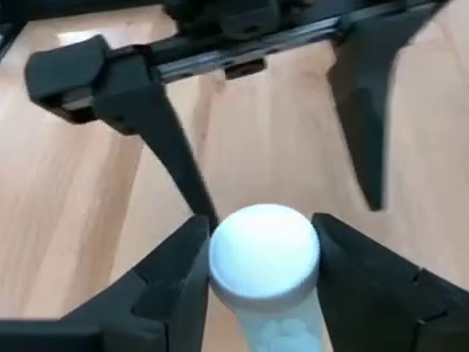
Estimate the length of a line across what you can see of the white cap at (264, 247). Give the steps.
Actual size ≈ 2.5 cm
Edge pixels: (264, 204), (264, 311)
Size in the image = 311 − 204 = 107 px
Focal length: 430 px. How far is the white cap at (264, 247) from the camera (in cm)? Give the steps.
Distance = focal length × actual size ÷ size in the image = 430 × 2.5 ÷ 107 = 10.0 cm
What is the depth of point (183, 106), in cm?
34.3
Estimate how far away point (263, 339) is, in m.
0.11
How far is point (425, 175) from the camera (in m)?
0.26
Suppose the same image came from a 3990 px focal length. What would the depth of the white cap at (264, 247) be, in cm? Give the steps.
Distance = focal length × actual size ÷ size in the image = 3990 × 2.5 ÷ 107 = 93.2 cm
